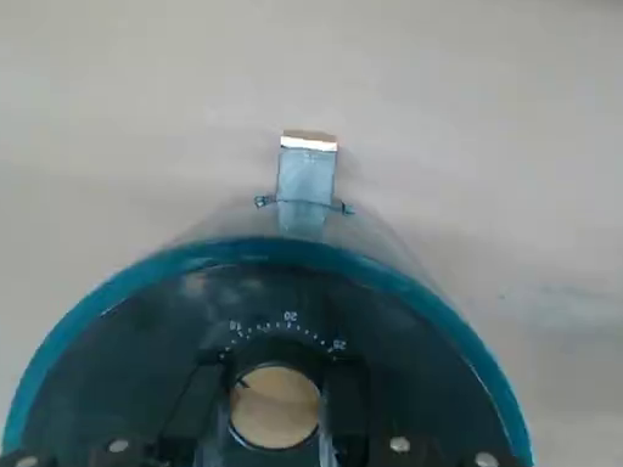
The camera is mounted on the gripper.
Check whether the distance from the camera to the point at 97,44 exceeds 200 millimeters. yep
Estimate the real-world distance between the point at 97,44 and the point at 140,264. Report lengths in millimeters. Just about 323 millimeters.
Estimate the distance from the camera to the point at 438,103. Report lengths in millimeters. It's roughly 411 millimeters from the lens.
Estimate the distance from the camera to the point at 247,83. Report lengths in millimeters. That's 413 millimeters.
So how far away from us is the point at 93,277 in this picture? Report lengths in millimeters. Approximately 438 millimeters.
